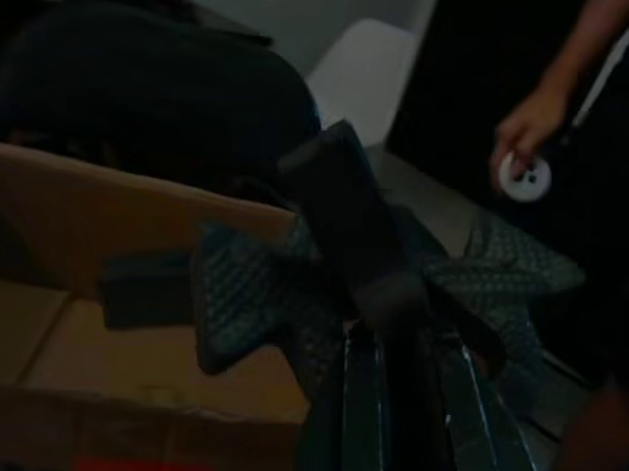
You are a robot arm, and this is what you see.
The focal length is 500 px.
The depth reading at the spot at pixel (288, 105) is 0.708m.
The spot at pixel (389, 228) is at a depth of 0.105m.
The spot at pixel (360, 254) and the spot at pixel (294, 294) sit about 0.019m from each other.
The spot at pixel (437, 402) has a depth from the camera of 0.077m.
